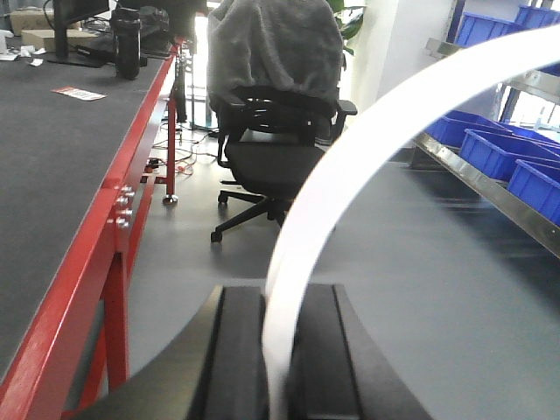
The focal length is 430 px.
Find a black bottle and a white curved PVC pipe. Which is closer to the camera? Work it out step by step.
Black bottle: at (123, 59), depth ≈ 134.6 cm
White curved PVC pipe: at (444, 85), depth ≈ 8.5 cm
Comparison: 8.5 < 134.6
Answer: white curved PVC pipe
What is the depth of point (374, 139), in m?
0.087
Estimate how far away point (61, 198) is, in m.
0.708
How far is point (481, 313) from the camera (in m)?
2.099
